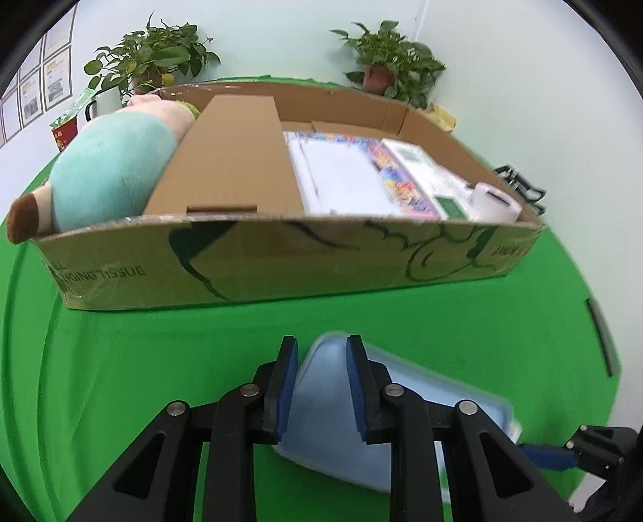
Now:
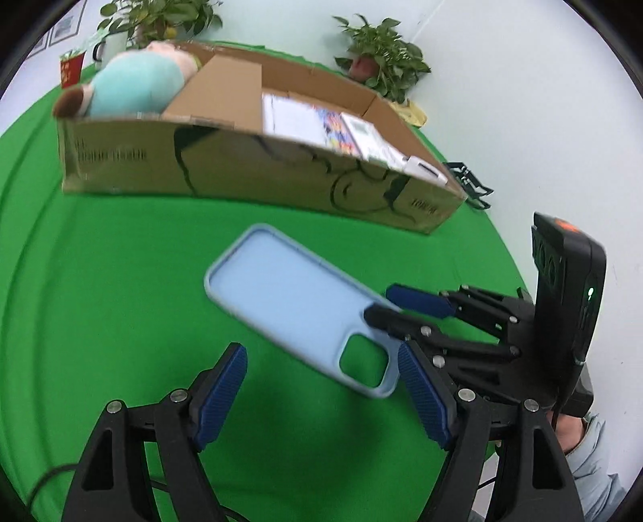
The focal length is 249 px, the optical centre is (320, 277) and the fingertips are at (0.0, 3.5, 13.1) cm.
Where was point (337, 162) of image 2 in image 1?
[416, 232]
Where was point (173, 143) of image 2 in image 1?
[172, 251]
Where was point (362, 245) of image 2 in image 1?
[448, 320]
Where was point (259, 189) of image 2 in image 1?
[312, 282]
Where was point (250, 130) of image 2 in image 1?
[284, 216]
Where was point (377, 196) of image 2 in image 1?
[461, 256]
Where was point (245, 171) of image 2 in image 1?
[290, 266]
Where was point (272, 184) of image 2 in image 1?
[330, 274]
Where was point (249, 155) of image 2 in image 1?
[290, 247]
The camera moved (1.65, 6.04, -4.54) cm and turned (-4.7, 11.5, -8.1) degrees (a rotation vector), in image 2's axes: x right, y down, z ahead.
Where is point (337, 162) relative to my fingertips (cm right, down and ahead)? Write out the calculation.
In image 1: (416, 232)
Lens distortion: too large to triangulate
Depth ≈ 17.9 cm
Right of the camera ≈ 1.3 cm
Down from the camera ≈ -9.0 cm
From the fingertips = (right, down, depth) - fingertips = (1.3, -9.0, 17.9) - (0.0, 3.5, 13.1) = (1.3, -12.5, 4.8) cm
Would the fingertips close on that exact spot? no
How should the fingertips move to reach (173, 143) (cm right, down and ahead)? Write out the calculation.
In image 1: (172, 251)
Lens distortion: too large to triangulate
Depth ≈ 12.7 cm
Right of the camera ≈ -9.9 cm
Down from the camera ≈ -9.0 cm
From the fingertips = (right, down, depth) - fingertips = (-9.9, -9.0, 12.7) - (0.0, 3.5, 13.1) = (-9.9, -12.5, -0.4) cm
Would the fingertips close on that exact spot? no
